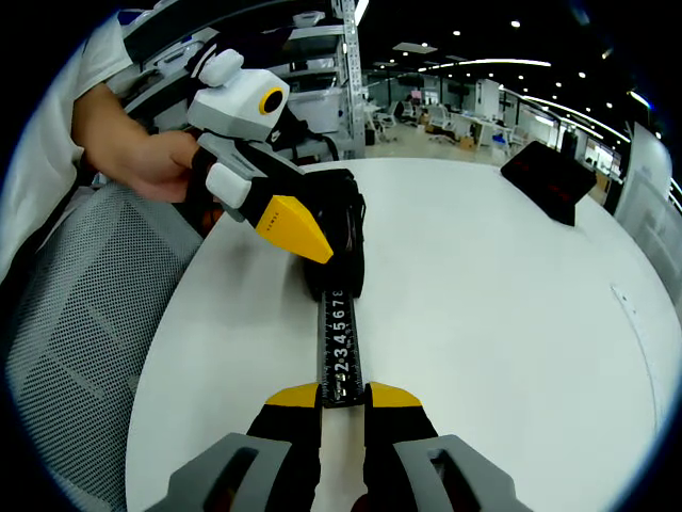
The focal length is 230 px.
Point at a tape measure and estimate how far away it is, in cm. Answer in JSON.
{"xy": [342, 373], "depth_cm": 11.3}
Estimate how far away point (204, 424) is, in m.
0.10
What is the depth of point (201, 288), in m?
0.20
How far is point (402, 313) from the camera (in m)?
0.17
